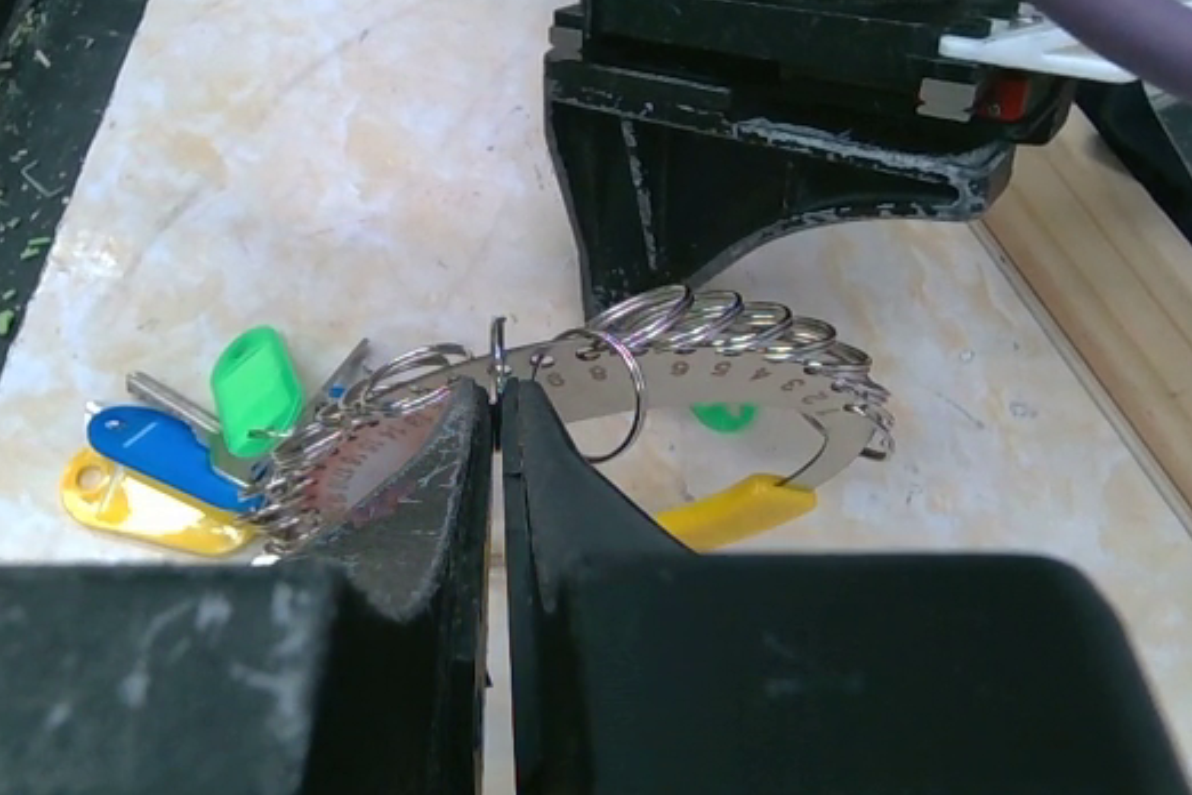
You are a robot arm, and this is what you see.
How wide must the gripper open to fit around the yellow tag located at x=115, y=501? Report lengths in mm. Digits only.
14

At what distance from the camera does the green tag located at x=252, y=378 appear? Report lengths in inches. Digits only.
8.6

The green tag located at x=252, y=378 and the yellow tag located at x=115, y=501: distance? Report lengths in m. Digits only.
0.044

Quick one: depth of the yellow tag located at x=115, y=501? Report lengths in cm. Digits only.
21.5

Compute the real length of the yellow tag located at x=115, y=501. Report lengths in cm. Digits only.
4.4

